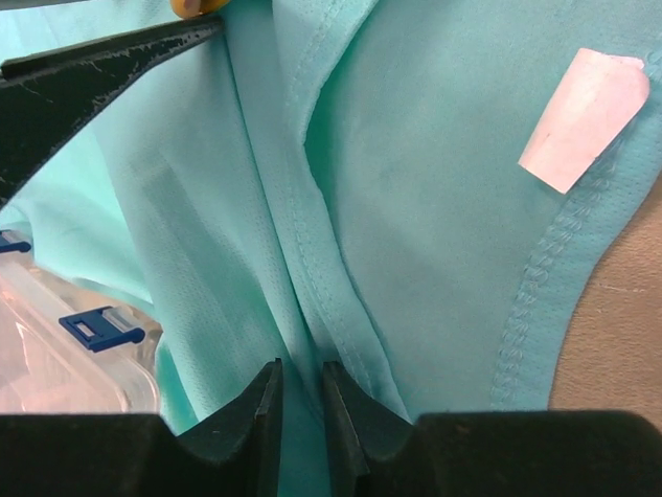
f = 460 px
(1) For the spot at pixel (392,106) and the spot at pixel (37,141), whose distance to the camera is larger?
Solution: The spot at pixel (392,106).
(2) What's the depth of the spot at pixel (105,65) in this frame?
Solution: 4 inches.
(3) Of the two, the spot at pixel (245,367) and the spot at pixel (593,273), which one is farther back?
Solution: The spot at pixel (245,367).
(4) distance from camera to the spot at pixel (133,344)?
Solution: 7 inches.
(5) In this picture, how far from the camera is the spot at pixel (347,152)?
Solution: 5 inches.
